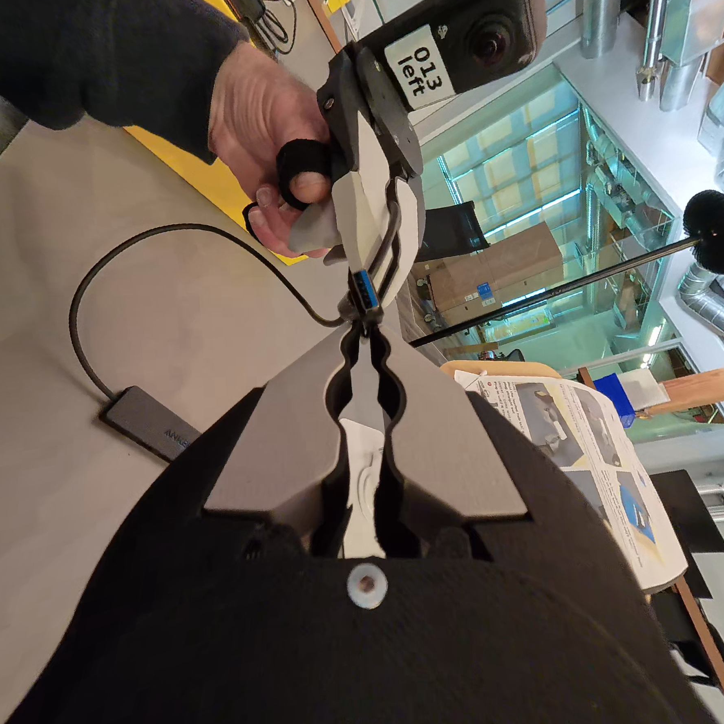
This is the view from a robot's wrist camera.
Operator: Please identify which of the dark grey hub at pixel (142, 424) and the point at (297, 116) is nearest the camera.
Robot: It looks like the point at (297, 116) is nearer.
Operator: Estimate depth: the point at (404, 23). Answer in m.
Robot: Somewhere near 0.177m.
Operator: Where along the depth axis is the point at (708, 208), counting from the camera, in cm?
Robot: Estimated at 149.2cm.
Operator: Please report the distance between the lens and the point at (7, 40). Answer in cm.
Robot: Maybe 17.4cm.
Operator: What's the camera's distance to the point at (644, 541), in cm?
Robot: About 43.9cm from the camera.
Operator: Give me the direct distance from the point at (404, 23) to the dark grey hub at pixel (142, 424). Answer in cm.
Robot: My estimate is 31.7cm.
